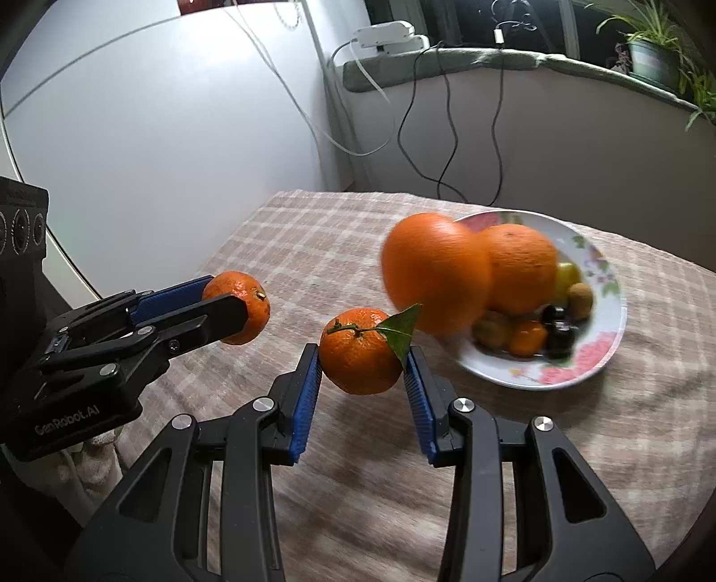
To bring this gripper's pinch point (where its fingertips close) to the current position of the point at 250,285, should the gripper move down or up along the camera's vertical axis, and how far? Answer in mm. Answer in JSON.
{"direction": "up", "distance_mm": 35}

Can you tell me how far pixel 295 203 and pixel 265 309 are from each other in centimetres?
31.9

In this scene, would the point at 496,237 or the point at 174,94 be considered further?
the point at 174,94

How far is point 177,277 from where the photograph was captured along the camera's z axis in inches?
14.16

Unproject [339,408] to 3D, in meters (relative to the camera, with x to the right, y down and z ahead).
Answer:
(-0.014, 0.089, 0.180)

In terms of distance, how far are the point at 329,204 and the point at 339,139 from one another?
1.120 feet

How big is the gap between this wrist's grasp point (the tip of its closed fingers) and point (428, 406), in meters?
0.05

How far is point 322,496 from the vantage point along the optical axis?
0.445 feet

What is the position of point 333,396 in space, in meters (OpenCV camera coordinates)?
(-0.019, 0.082, 0.188)

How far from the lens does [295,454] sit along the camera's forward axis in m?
0.07

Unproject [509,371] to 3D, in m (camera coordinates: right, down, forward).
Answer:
(0.091, 0.054, 0.145)

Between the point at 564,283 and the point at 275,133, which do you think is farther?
the point at 275,133

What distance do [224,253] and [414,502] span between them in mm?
379

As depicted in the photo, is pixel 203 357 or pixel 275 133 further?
pixel 275 133

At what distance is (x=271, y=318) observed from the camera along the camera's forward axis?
0.26m

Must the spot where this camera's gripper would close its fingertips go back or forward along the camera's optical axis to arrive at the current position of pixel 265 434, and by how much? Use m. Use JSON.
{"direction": "back", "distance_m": 0.061}

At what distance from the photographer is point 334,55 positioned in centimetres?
47.7

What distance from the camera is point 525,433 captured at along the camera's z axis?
0.210 feet

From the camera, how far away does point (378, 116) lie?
21.18 inches

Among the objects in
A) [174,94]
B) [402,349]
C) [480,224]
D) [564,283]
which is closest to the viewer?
[402,349]

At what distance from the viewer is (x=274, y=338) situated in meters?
0.24

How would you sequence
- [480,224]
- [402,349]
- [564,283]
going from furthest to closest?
[480,224], [564,283], [402,349]

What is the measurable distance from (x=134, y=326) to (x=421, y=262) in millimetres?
166

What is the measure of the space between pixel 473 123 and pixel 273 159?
0.40 meters

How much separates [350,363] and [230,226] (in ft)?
1.36

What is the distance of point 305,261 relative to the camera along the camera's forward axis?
1.012 ft

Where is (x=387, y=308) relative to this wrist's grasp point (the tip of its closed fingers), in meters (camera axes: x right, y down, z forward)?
(0.022, -0.015, 0.107)
